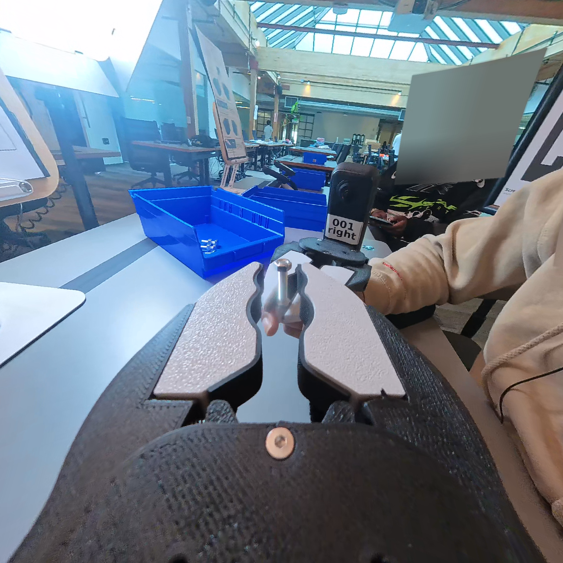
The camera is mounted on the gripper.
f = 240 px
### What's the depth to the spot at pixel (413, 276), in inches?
14.2 inches or so.

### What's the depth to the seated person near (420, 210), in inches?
40.6 inches or so.

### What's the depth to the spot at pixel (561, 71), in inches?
19.5 inches or so.

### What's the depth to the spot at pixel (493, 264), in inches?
13.3 inches or so.

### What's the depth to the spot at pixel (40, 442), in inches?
7.7 inches or so.

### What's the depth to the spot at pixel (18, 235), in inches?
66.4 inches or so.

